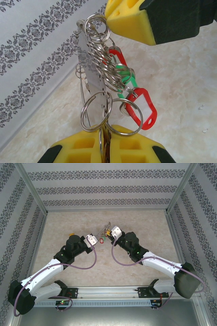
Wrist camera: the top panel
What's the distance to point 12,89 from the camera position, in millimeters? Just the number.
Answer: 488
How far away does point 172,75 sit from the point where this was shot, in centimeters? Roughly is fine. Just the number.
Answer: 37
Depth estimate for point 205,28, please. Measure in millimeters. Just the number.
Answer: 436
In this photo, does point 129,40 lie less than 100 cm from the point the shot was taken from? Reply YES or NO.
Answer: YES
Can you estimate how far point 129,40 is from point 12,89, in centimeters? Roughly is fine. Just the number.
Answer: 50
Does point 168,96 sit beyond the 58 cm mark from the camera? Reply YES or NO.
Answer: NO
